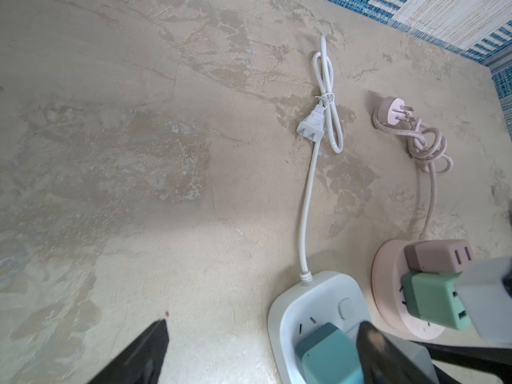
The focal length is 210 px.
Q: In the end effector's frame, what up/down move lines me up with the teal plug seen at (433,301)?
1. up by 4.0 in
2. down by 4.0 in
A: 2.
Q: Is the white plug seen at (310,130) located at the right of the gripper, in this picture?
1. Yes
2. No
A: 1.
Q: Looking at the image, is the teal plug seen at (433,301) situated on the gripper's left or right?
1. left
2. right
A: 2.
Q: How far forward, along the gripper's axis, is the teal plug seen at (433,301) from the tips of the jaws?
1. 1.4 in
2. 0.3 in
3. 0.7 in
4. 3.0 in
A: 4.
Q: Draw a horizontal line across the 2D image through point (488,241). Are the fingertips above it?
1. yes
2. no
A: 2.
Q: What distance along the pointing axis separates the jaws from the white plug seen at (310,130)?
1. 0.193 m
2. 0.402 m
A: 1.
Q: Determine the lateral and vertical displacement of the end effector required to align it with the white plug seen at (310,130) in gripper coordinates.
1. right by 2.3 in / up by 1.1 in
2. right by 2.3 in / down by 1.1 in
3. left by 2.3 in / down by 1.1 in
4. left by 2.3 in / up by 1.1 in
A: 1.
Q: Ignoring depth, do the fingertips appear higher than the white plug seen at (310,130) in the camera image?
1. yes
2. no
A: 2.
